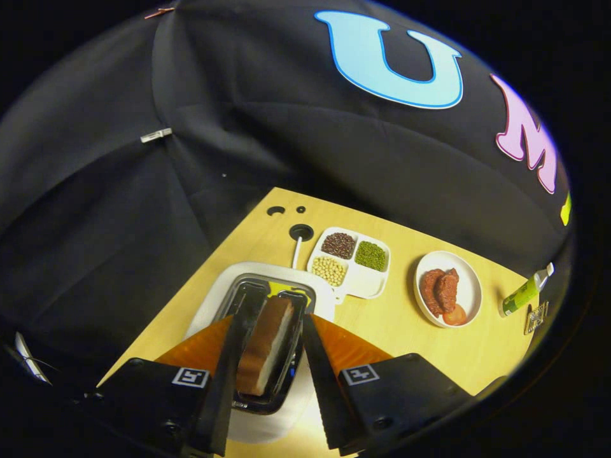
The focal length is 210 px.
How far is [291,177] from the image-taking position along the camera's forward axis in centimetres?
57.9

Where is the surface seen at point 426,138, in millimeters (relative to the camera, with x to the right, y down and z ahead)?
(273, -224, 356)

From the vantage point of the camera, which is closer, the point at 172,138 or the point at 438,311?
the point at 438,311

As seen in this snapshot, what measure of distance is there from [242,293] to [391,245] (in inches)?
14.53

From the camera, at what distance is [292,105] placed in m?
0.408

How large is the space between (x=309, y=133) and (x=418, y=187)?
30.1 cm

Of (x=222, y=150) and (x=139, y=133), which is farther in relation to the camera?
(x=222, y=150)

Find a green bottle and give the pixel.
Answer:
(522, 296)

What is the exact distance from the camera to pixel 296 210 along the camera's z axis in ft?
1.682

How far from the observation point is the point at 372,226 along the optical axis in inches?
19.19

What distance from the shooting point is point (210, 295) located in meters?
0.173

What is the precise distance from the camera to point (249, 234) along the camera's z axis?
17.16 inches

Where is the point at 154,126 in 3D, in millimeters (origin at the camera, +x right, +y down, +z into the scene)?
(-413, -352, 409)

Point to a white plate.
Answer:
[468, 280]

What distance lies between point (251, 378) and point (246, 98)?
0.594 meters

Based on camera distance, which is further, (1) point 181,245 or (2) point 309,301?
(1) point 181,245

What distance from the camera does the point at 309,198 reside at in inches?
21.96

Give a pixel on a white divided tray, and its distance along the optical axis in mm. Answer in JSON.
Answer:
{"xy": [363, 285], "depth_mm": 350}

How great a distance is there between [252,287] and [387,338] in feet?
0.855

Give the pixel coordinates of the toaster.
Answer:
(267, 331)

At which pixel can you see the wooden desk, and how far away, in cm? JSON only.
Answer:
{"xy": [401, 331], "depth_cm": 29.5}

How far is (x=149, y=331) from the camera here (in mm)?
241
